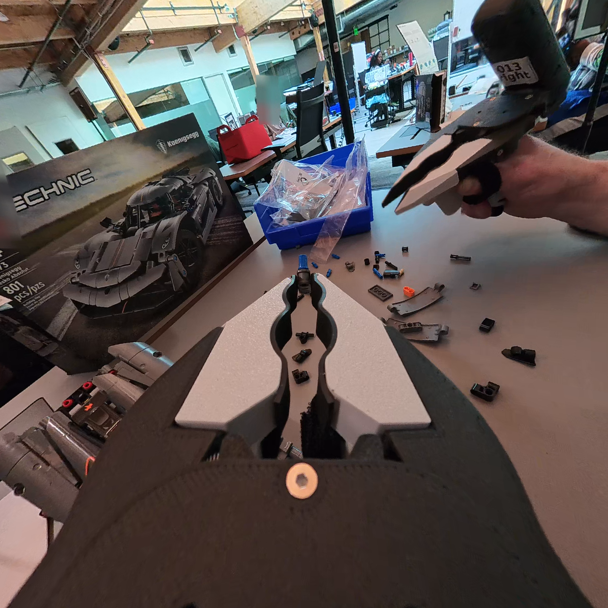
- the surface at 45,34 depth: 433.3 centimetres
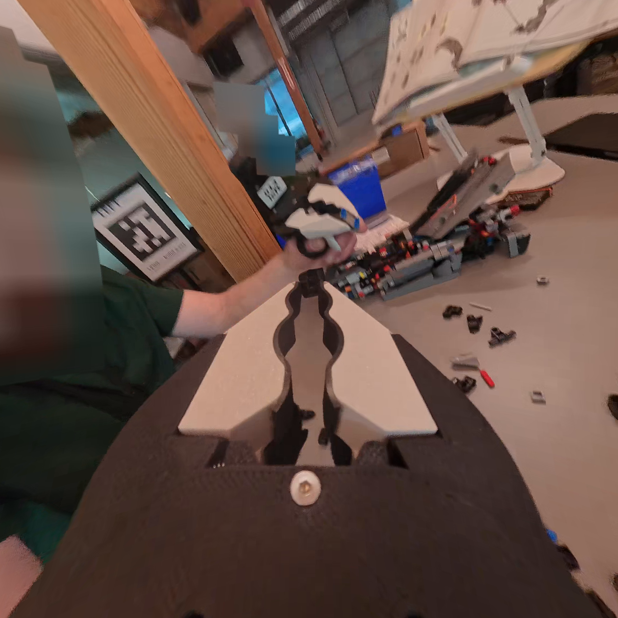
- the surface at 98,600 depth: 3.7 centimetres
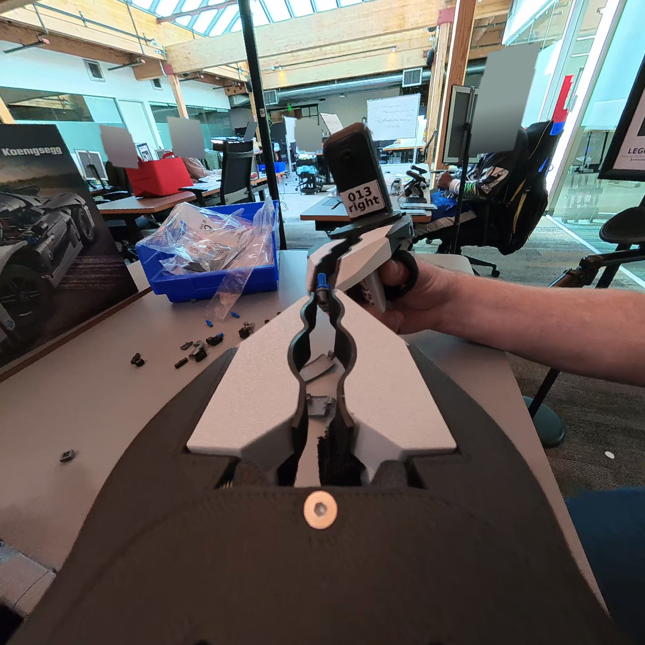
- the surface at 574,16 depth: 304.2 centimetres
